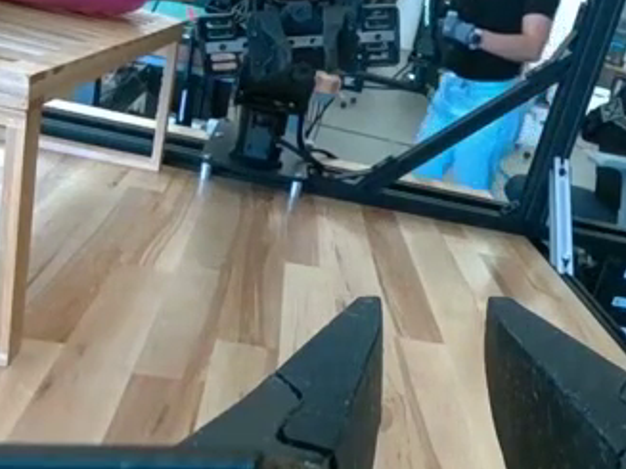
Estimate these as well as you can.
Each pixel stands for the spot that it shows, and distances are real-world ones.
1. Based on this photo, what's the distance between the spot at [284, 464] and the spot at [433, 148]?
Approximately 73.8 cm
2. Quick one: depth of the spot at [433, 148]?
Approximately 75.1 cm
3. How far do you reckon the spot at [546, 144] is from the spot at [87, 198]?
Approximately 53.4 cm
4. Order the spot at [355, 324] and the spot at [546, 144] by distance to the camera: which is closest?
The spot at [355, 324]
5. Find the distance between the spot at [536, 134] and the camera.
Approximately 78.1 cm
